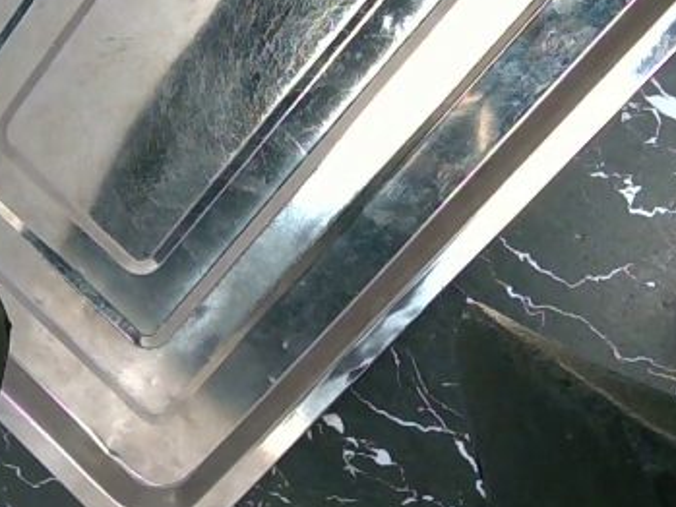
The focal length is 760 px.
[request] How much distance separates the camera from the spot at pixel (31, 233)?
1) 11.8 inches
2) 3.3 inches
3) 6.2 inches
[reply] 1)
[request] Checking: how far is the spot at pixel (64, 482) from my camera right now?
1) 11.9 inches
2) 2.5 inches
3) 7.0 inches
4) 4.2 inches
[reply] 1)
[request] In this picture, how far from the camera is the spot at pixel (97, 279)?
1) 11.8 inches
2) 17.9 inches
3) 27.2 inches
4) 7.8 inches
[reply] 1)
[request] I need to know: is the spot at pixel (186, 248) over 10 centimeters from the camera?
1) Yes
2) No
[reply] 1)
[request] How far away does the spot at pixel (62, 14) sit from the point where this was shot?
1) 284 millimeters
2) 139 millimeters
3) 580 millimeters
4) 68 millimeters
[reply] 1)
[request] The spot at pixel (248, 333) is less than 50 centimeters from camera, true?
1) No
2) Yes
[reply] 2)
